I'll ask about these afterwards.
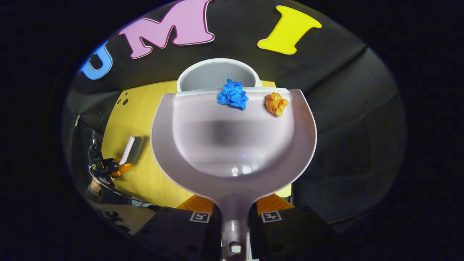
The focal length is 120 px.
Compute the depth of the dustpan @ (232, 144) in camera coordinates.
About 6.0 in
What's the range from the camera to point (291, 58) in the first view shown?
About 12.7 in
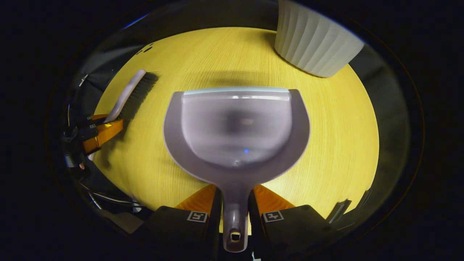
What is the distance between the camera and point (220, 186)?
About 4.7 in
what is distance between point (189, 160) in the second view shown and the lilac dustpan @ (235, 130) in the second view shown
About 3.1 in
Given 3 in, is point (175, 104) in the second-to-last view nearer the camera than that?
No
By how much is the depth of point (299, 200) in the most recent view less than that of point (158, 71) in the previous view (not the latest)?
9.4 in
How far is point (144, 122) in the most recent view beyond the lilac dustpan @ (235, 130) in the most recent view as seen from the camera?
About 1.3 in
